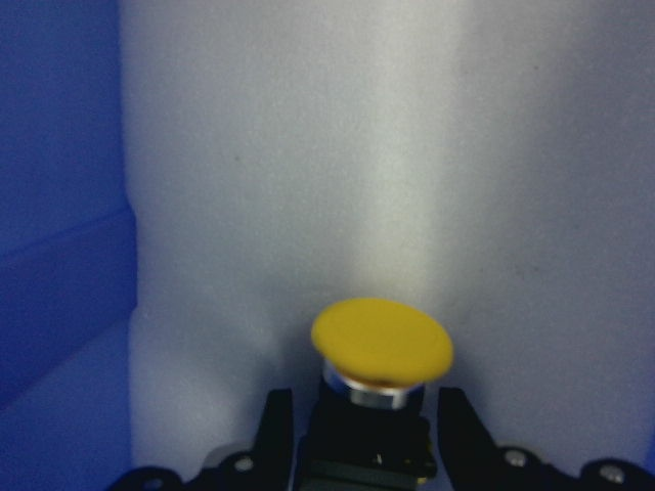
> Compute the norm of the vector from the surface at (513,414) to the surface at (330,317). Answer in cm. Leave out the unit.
7.2
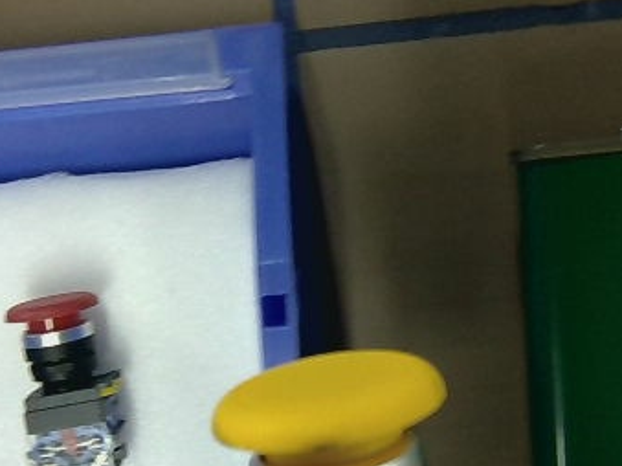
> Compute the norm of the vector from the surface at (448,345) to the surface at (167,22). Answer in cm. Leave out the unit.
20.1
